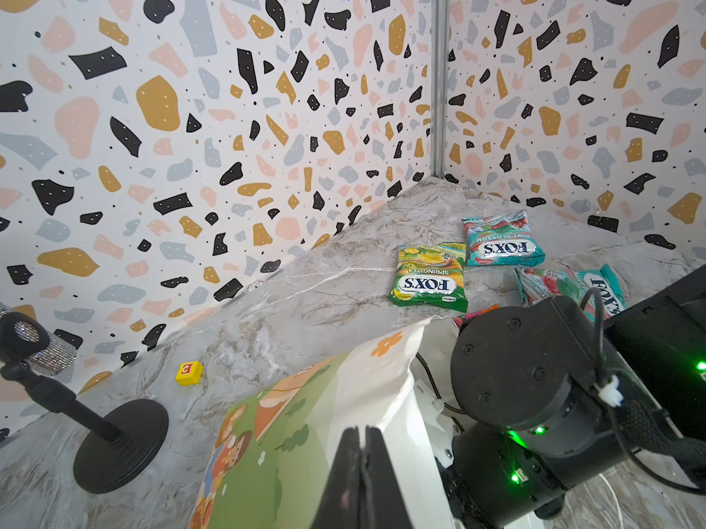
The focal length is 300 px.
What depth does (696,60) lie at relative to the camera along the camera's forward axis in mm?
453

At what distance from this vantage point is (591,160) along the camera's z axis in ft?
1.986

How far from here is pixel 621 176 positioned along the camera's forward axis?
0.578 metres

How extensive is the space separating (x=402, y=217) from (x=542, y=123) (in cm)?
35.9

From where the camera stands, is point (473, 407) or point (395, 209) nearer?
point (473, 407)

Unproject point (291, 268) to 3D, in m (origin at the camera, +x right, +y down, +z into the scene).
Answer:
(-0.135, 0.010, 0.658)

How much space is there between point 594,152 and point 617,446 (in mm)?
645

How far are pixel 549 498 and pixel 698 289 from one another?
13.9 cm

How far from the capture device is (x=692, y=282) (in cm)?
14.8

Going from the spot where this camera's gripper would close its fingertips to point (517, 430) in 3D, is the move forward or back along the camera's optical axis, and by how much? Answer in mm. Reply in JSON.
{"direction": "forward", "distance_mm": 32}

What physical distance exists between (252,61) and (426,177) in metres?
0.545

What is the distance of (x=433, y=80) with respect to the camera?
774 mm

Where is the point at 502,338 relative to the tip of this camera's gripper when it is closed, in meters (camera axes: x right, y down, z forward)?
(0.072, -0.020, 0.052)

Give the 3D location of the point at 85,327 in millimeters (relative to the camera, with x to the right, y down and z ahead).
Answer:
(-435, 96, 498)

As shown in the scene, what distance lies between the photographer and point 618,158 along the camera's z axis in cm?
57.0

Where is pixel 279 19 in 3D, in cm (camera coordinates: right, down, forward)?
(-11.9, -37.8, 51.6)

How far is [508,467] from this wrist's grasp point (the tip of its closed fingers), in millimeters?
140

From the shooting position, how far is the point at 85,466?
0.391m

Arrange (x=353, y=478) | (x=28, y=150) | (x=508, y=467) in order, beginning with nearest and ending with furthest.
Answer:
(x=353, y=478) < (x=508, y=467) < (x=28, y=150)

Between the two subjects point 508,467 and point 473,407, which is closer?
point 473,407

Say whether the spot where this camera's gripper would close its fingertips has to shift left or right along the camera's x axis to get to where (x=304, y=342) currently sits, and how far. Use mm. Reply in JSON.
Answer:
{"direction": "left", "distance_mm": 85}

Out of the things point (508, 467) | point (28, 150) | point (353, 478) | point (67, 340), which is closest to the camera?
point (353, 478)

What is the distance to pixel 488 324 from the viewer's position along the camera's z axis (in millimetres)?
152

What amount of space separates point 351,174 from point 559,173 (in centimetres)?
47.9

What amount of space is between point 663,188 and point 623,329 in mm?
588

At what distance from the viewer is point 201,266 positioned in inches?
22.95

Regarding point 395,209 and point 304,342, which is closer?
point 304,342
